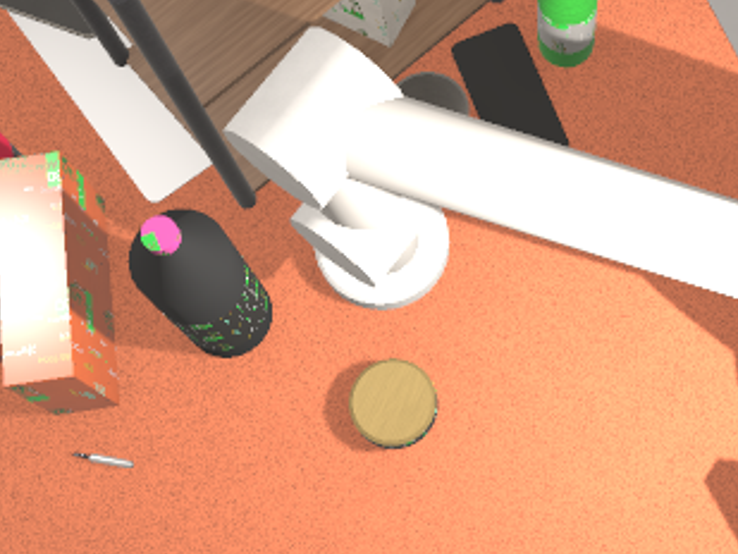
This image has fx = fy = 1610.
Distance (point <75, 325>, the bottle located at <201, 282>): 0.5 ft.
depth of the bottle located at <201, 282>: 4.6 ft.
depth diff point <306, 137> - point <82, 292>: -0.9 ft.
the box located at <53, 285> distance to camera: 5.0 ft.
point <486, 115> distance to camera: 5.5 ft.
